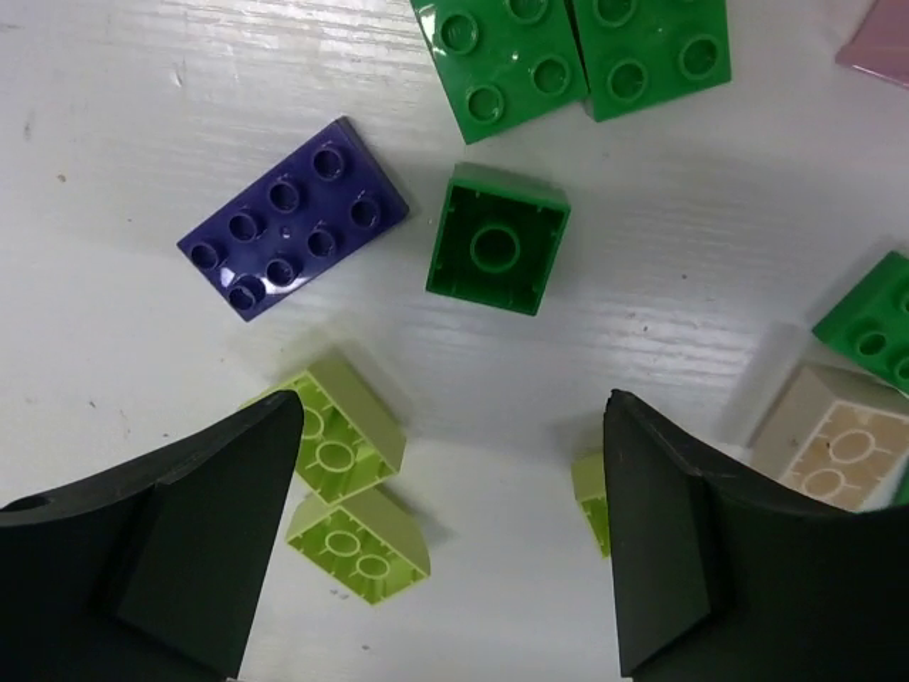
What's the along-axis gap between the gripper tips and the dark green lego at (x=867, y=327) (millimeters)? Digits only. 27
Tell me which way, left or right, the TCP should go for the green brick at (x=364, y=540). left
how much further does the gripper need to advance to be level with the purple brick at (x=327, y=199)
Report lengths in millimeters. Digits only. 48
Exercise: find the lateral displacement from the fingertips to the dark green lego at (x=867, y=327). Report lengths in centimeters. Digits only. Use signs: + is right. 12.8
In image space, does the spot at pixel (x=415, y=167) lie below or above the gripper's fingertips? above
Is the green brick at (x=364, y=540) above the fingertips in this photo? no
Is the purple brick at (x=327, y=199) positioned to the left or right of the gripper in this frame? left
